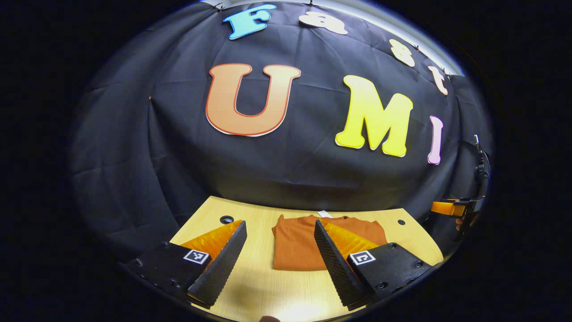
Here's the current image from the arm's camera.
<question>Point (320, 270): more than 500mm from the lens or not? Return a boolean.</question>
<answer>false</answer>
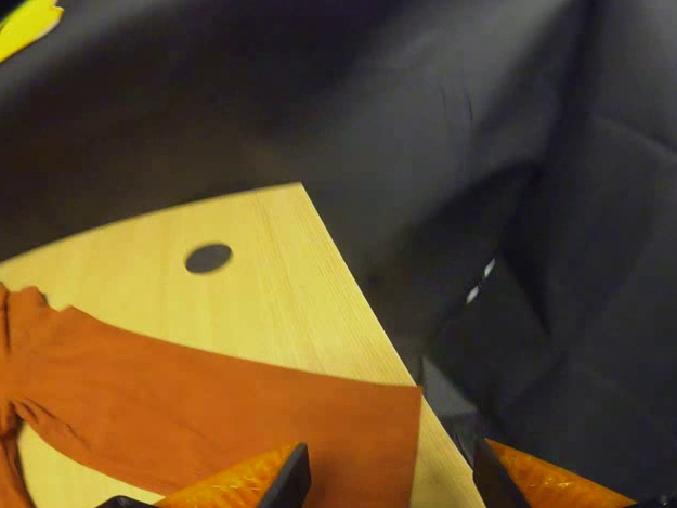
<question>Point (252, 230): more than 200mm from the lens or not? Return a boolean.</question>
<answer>true</answer>
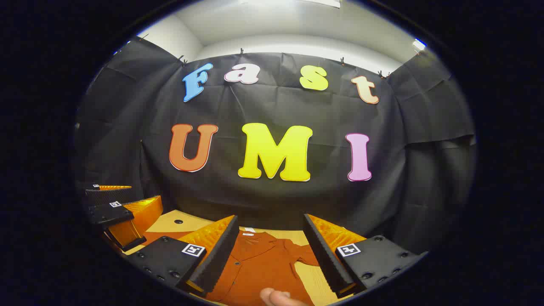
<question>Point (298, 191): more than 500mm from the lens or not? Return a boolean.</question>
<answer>true</answer>
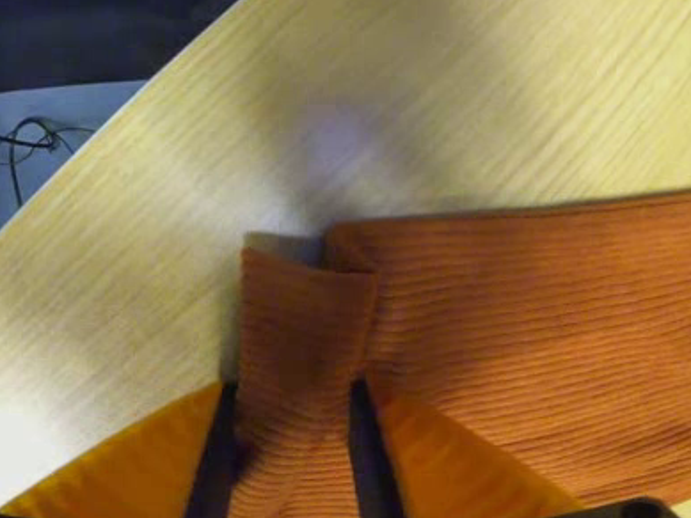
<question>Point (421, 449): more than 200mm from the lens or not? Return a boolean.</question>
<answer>false</answer>
